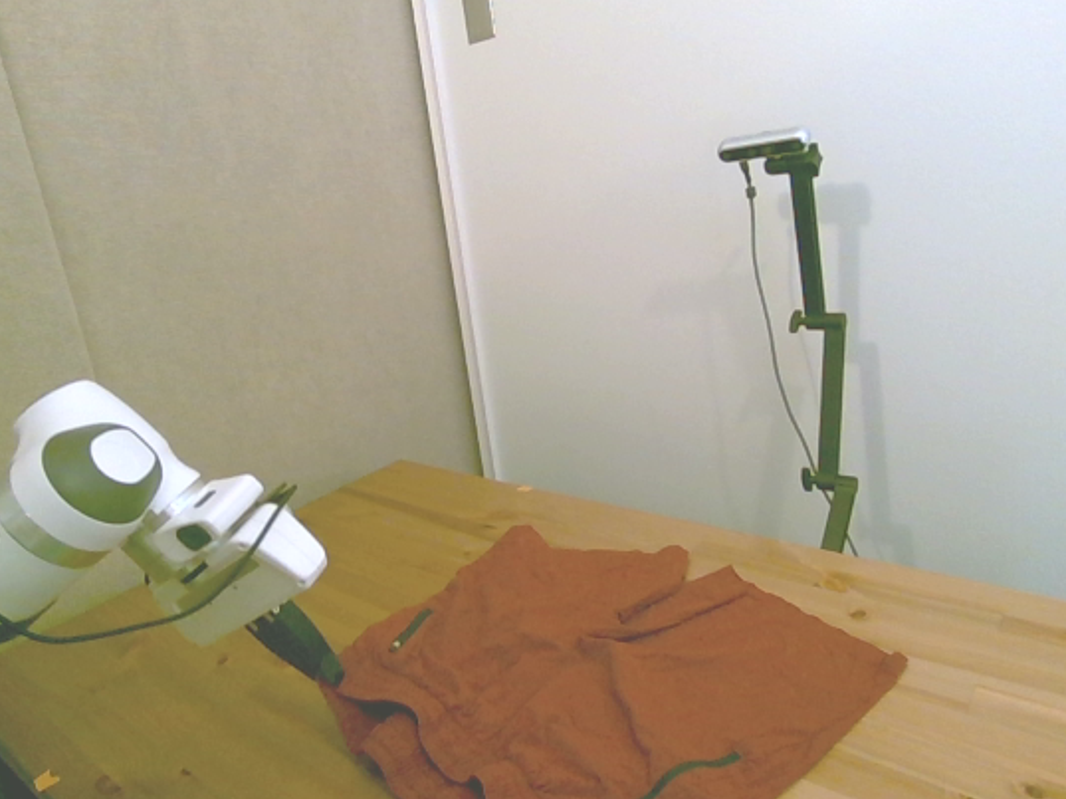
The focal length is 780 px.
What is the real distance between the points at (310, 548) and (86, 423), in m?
0.20
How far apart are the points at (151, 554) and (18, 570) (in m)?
0.11
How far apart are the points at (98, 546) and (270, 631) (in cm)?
19.4
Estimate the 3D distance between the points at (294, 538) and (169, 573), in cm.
11.0
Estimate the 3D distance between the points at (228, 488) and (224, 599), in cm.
10.6
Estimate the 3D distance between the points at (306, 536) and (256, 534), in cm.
4.3
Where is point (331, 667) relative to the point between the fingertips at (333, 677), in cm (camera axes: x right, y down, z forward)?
0.0, -1.2, -0.8
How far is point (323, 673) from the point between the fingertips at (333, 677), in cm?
2.1
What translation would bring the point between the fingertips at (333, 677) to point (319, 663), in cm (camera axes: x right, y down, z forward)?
-0.9, -1.9, -1.7
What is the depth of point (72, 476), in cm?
54.4
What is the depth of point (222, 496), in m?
0.65
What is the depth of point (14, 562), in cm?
54.3
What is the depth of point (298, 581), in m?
0.64
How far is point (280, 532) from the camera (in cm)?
64.2
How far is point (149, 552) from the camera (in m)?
0.64
